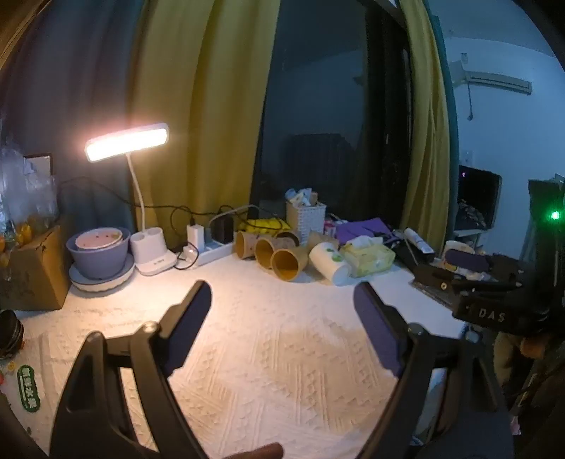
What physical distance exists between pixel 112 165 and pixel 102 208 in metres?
0.114

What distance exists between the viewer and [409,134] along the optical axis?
0.929 meters

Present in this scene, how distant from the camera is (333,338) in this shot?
296mm

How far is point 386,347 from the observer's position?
72 mm

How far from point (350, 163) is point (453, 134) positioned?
2.184 ft

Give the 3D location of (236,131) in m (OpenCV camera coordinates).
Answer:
(-0.111, -0.243, 0.495)

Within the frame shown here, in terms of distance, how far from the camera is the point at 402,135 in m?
0.956

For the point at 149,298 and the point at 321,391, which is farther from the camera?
the point at 149,298

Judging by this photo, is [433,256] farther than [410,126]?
No

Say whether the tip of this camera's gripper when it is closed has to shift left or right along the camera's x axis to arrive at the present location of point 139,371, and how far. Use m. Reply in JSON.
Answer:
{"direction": "left", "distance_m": 0.048}

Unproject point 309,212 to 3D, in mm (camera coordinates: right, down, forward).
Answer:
(82, -48, 621)

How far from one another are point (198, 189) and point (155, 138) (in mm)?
217

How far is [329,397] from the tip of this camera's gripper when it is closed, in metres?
0.190

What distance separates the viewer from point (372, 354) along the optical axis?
0.260m

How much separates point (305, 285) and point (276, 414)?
0.287 m

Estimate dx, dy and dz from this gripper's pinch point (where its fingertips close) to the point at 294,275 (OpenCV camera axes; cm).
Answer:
(2.9, 6.5, 32.6)

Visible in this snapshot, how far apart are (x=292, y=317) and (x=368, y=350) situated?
0.454 feet

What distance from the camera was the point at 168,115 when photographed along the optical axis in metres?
0.400

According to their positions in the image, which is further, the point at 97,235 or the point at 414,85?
the point at 414,85

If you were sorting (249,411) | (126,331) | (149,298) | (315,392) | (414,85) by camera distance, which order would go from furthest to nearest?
(414,85)
(149,298)
(126,331)
(315,392)
(249,411)

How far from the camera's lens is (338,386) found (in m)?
0.212

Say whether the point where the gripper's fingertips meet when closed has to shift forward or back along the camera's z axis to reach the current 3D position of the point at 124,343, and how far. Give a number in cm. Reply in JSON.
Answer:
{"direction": "back", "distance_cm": 6.7}

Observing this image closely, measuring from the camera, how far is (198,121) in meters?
0.444

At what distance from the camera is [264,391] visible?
205 mm

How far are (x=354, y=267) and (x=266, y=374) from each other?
31.8 centimetres

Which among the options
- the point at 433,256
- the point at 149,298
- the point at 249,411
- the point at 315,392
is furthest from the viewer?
the point at 433,256

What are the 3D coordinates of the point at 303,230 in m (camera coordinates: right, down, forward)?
(0.066, 0.006, 0.631)
